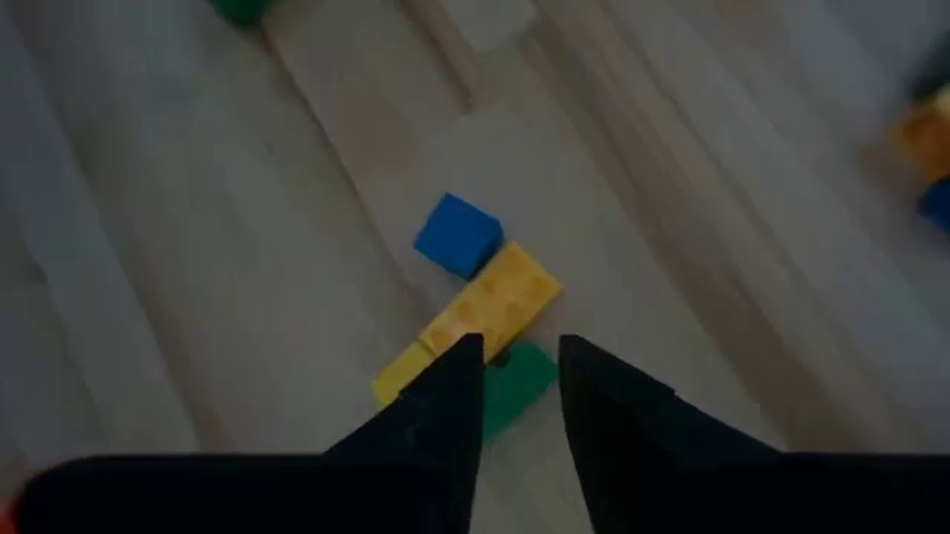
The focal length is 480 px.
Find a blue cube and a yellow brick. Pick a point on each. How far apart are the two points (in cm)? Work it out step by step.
Blue cube: at (456, 235), depth: about 21.8 cm
Yellow brick: at (483, 310), depth: about 22.0 cm
Offset in the image plane: about 3.6 cm
Depth offset = 22.0 - 21.8 = 0.2 cm
Distance = sqrt(offset in the image plane^2 + depth offset^2) = sqrt(3.6^2 + 0.2^2) = 3.6 cm
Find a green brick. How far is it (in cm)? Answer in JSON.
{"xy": [514, 381], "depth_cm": 20.4}
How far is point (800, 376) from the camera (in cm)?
21.9
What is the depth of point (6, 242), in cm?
28.4
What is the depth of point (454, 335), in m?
0.220
